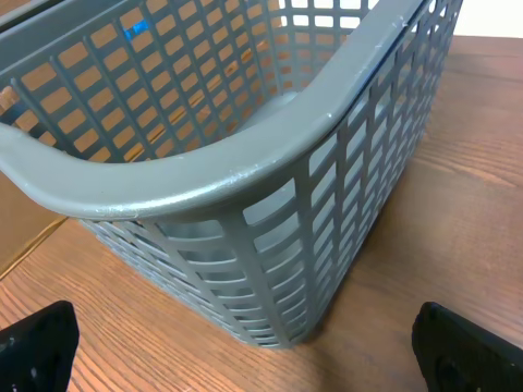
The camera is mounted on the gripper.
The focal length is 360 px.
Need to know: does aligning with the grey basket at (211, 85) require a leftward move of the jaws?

Yes.

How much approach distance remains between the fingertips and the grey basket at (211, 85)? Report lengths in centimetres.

Around 40.4 cm forward.

